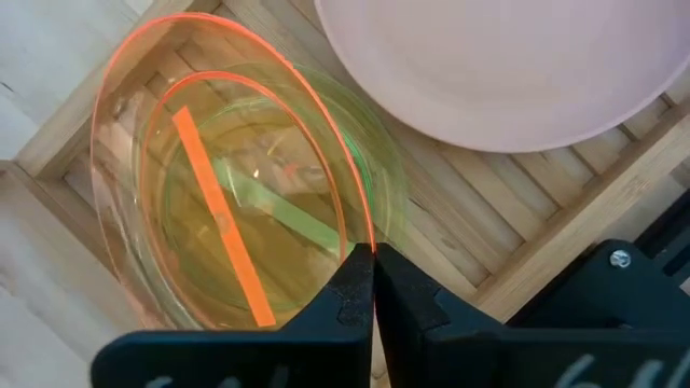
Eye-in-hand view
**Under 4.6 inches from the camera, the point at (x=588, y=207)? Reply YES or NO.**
NO.

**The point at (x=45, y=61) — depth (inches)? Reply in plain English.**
The point at (x=45, y=61) appears at a camera distance of 7.8 inches.

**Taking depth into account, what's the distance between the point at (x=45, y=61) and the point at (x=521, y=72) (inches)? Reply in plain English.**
The point at (x=521, y=72) lies at a distance from the point at (x=45, y=61) of about 10.4 inches.

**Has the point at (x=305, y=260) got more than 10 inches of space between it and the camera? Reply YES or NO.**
NO.

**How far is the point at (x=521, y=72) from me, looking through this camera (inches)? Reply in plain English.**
From the viewpoint of this photo, the point at (x=521, y=72) is 7.0 inches away.

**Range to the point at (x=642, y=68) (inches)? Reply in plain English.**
The distance between the lens and the point at (x=642, y=68) is 6.6 inches.

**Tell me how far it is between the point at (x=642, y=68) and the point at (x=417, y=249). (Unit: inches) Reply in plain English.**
The direct distance between the point at (x=642, y=68) and the point at (x=417, y=249) works out to 5.6 inches.

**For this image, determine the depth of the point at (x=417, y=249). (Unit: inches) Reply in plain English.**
In camera coordinates, the point at (x=417, y=249) has a depth of 7.8 inches.

